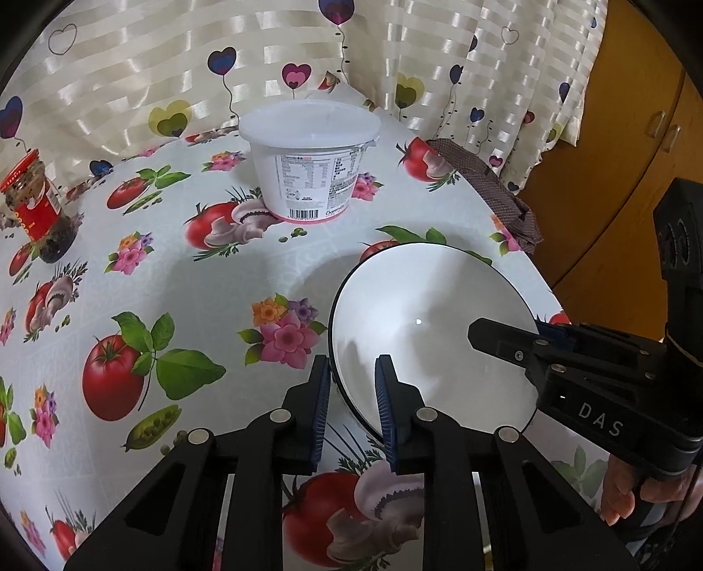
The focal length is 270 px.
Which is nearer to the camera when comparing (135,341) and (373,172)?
(135,341)

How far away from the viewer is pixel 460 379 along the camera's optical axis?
0.158 meters

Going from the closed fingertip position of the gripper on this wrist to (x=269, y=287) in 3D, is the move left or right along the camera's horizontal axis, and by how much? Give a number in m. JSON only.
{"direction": "left", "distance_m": 0.059}

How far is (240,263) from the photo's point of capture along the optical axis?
203 millimetres

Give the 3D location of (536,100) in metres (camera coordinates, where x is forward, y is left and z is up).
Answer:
(0.429, -0.480, 0.499)

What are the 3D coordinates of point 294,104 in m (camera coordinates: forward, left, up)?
(0.202, 0.051, 0.177)

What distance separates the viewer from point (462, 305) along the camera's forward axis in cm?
16.1

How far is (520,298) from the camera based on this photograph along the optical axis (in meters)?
0.136

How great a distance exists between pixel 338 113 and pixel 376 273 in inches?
6.07

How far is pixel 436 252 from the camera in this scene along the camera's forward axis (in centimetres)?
15.3

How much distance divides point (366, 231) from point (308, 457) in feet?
0.669

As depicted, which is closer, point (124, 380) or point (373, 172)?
point (124, 380)

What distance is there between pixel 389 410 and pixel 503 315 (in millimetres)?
104

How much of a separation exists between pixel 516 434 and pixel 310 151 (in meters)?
0.191

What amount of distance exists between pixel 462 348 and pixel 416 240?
0.116 m

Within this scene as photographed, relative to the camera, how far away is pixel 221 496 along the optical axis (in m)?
0.055

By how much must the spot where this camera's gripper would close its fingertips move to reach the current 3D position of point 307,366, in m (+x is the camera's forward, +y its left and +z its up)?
(0.035, 0.026, -0.010)

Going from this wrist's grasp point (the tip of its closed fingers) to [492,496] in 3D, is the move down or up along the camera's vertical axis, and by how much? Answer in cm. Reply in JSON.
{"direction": "down", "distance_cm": 2.1}

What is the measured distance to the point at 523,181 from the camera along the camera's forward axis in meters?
0.628

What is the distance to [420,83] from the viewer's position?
1.247 feet

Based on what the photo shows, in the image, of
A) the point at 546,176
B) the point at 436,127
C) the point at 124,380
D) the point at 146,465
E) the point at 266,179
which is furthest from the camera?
the point at 546,176

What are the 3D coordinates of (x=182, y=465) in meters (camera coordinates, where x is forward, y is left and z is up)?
(0.051, 0.045, -0.046)

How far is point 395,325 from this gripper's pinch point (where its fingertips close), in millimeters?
46

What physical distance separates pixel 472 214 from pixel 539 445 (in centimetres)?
22.8

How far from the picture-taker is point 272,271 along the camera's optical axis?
0.202 metres

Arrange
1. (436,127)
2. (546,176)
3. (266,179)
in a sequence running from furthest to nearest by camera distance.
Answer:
(546,176)
(436,127)
(266,179)

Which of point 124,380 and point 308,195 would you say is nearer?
point 124,380
